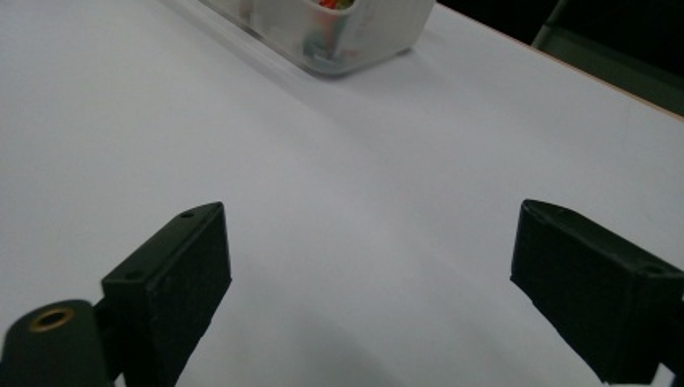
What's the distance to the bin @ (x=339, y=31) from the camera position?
0.228 m
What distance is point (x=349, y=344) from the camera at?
0.135 m
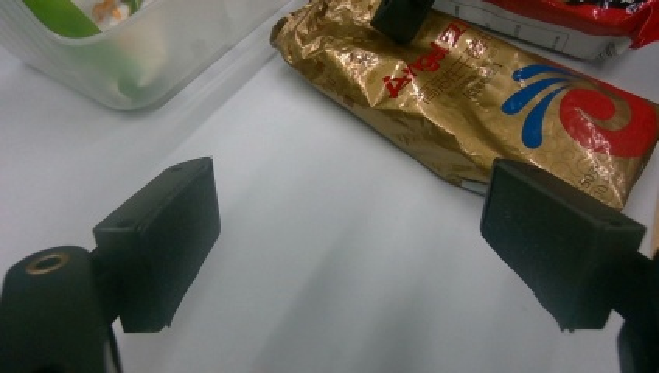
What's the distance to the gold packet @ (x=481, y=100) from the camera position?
0.152 m
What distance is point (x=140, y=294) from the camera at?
0.068 m
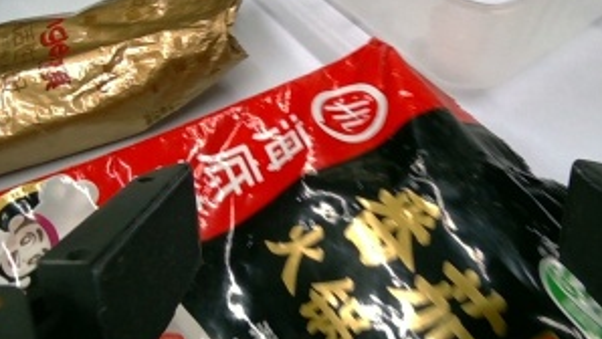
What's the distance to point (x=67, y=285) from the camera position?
0.061 m
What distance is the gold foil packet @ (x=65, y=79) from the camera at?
0.174 m
